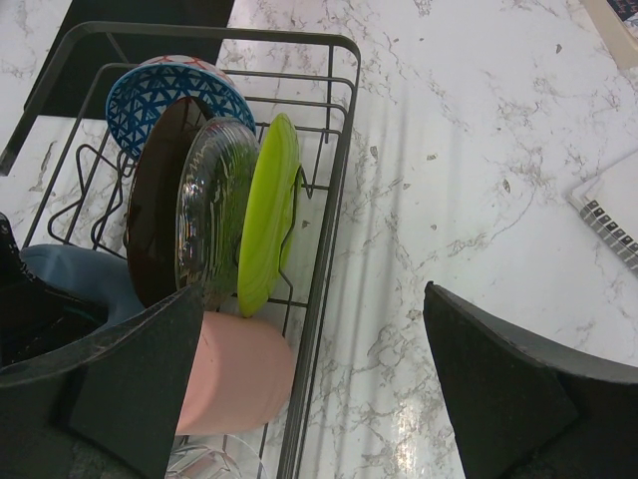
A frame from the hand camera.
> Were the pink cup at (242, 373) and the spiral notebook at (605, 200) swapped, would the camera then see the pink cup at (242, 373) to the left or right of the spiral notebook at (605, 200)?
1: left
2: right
2: right
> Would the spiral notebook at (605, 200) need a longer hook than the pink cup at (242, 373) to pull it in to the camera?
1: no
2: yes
2: yes
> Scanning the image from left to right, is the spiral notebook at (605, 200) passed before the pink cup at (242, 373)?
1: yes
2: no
2: no
